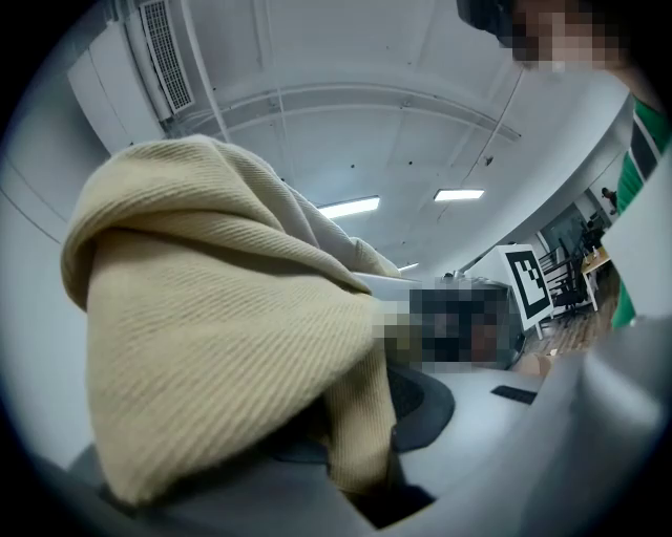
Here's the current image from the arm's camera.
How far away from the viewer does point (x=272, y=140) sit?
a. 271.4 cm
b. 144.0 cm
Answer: b
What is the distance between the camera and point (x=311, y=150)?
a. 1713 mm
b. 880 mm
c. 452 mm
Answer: a
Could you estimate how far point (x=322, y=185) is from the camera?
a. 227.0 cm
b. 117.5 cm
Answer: a
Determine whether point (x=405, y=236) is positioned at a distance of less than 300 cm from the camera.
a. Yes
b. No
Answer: b
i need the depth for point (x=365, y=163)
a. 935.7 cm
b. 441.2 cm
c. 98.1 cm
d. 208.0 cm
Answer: d
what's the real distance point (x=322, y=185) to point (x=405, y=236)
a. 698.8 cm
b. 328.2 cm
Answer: b
